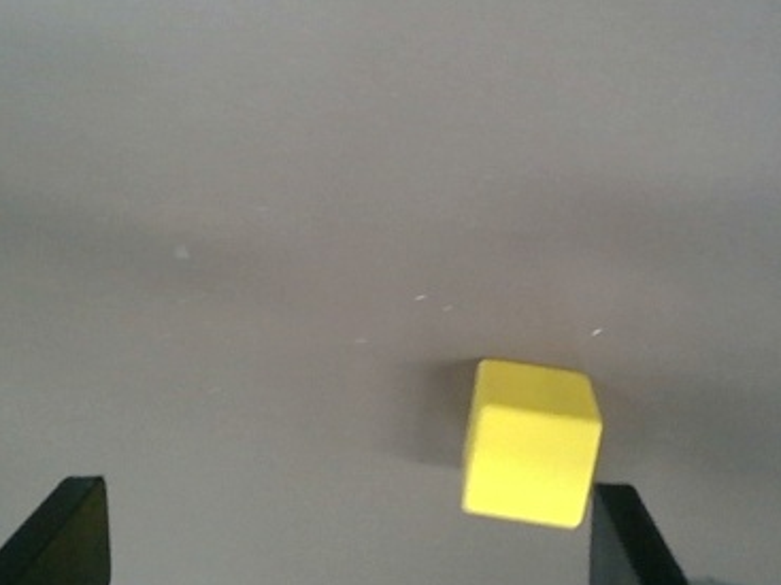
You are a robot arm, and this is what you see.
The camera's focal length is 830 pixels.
(1) What's the distance between the gripper's fingertips and the yellow block at pixel [537, 441]?
a) 289 mm
b) 182 mm
Solution: b)
